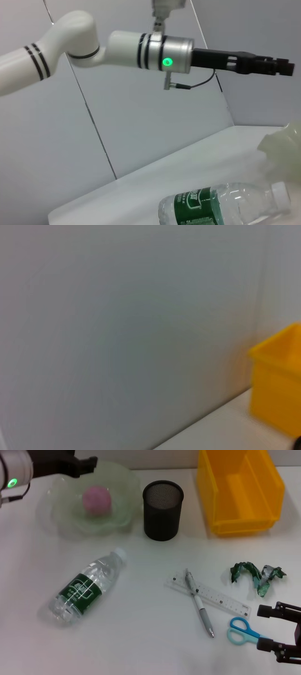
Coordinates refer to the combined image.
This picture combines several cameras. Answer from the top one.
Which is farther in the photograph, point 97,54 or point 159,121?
point 159,121

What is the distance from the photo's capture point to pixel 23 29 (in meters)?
0.890

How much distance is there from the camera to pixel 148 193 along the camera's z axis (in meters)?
0.748

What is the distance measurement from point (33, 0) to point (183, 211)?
694 mm

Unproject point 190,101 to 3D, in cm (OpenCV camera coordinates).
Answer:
(12.0, -3.4, 102.5)

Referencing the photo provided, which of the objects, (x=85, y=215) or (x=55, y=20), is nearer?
(x=85, y=215)

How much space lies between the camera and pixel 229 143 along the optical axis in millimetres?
895

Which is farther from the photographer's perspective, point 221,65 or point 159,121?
point 159,121

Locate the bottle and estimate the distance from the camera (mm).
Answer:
(222,211), 464 mm

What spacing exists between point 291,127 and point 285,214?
9.33 inches

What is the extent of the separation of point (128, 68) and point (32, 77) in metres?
0.452

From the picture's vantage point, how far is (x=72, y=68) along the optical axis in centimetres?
92.7

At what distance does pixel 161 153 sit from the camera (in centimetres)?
100.5

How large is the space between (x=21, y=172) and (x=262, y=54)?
67.8 cm

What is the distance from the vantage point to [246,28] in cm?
84.4

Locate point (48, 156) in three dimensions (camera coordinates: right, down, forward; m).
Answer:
(-0.272, 0.117, 0.913)

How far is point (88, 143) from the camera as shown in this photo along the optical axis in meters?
0.942

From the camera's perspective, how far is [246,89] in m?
0.936
